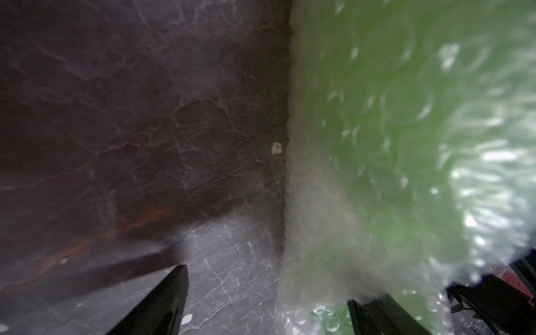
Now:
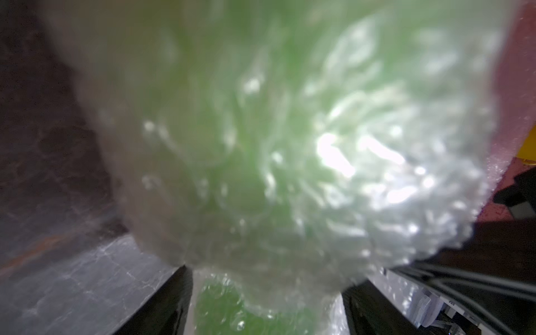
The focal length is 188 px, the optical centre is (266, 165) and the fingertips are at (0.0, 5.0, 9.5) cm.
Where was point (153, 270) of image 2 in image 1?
[226, 263]
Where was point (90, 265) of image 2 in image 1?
[178, 244]
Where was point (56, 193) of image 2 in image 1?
[175, 164]
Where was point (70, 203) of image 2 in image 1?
[182, 177]
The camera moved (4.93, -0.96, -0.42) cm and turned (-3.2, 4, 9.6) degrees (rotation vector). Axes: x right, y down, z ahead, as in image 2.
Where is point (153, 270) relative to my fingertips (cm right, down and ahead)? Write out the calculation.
In image 1: (226, 263)
Lens distortion: small
Without the rotation = (226, 263) rotated by (3.2, -4, -9.6) degrees = (229, 258)
Parallax in x = 229 - 153 = 76 px
Pixels from centre = 229 - 266 = -37 px
Depth = (focal length * move right - pixels from centre * move ahead) / parallax = (188 * 4.93 - (-37) * (-0.42)) / 76 = (926.84 - 15.54) / 76 = 911.3 / 76 = 12.0 cm
Right of the camera: about -7.2 cm
Down from the camera: about 6.3 cm
From the fingertips = (right, down, depth) - fingertips = (-7.2, 6.3, 12.0) - (0.0, 5.0, 9.5) = (-7.2, 1.3, 2.5) cm
If I closed now, would that point be between the fingertips? no
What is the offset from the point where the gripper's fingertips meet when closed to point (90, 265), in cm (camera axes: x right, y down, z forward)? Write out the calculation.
In image 1: (178, 244)
Lens distortion: small
Without the rotation = (178, 244) rotated by (3.2, -4, -9.6) degrees = (178, 249)
Parallax in x = 178 - 90 = 88 px
Pixels from centre = 178 - 266 = -88 px
Depth = (focal length * move right - pixels from centre * move ahead) / parallax = (188 * 4.93 - (-88) * (-0.42)) / 88 = (926.84 - 36.96) / 88 = 889.88 / 88 = 10.1 cm
Right of the camera: about -9.4 cm
Down from the camera: about 5.0 cm
From the fingertips = (right, down, depth) - fingertips = (-9.4, 5.0, 10.1) - (0.0, 5.0, 9.5) = (-9.4, 0.0, 0.6) cm
If I closed now, would that point be between the fingertips? no
